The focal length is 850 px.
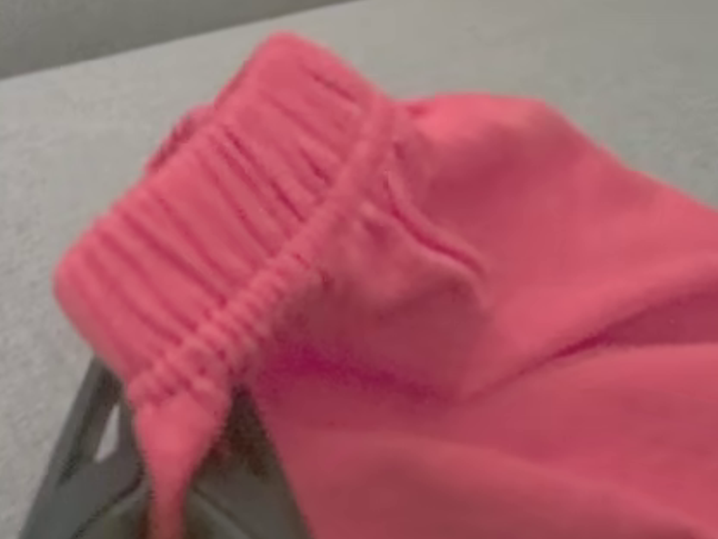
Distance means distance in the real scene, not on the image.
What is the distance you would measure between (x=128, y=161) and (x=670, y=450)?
0.522ft

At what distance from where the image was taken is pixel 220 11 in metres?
0.503

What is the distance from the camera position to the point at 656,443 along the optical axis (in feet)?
0.420

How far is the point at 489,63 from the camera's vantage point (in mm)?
321

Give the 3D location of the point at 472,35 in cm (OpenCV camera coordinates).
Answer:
(4.1, -8.9, 33.9)

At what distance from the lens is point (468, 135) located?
0.143 meters

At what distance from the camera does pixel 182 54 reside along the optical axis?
0.303 m

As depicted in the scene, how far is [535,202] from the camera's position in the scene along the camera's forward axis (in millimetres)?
151

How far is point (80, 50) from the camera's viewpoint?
44.3 centimetres

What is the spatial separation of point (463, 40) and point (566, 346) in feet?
0.731

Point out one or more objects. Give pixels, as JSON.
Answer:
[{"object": "elastic waistband", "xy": [244, 221]}]

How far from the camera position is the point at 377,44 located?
0.322 metres

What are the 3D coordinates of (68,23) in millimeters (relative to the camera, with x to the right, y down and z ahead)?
(-155, -134, 435)
